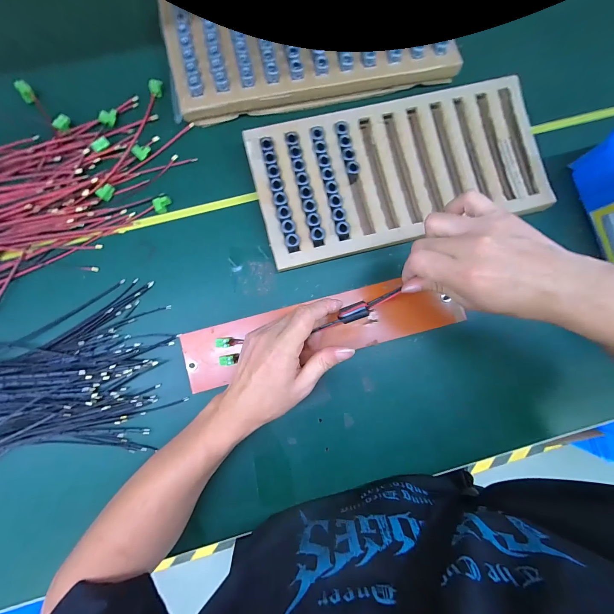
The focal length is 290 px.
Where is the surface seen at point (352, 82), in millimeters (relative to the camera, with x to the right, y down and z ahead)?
(58, -289, 370)

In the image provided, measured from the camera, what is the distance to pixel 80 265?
357 mm

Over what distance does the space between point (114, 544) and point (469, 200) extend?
0.45m

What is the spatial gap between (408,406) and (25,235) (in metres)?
0.51

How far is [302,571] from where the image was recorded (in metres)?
0.23

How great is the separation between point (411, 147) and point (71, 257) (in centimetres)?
44.8

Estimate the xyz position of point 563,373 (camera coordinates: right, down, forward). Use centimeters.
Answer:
(33.2, 8.6, 37.2)

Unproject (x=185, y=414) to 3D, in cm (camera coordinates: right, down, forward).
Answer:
(-14.8, 13.1, 34.9)

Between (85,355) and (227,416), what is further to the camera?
(85,355)

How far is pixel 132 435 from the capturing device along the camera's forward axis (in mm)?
338

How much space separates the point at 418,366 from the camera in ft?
1.23

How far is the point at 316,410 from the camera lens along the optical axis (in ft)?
1.17

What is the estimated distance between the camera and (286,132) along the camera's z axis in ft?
1.16

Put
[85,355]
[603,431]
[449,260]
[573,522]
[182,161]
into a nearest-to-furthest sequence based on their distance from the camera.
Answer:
[449,260], [573,522], [85,355], [182,161], [603,431]

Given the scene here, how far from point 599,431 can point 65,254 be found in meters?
1.24

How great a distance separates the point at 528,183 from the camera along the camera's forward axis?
1.215ft

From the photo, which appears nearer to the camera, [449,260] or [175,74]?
[449,260]

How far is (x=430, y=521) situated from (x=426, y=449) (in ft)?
0.34

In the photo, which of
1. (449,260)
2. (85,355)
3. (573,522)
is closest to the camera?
(449,260)

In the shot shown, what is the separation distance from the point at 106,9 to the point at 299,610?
0.90 meters

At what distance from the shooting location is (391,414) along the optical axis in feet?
1.19

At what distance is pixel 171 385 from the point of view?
1.152 feet

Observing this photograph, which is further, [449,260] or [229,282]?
[229,282]
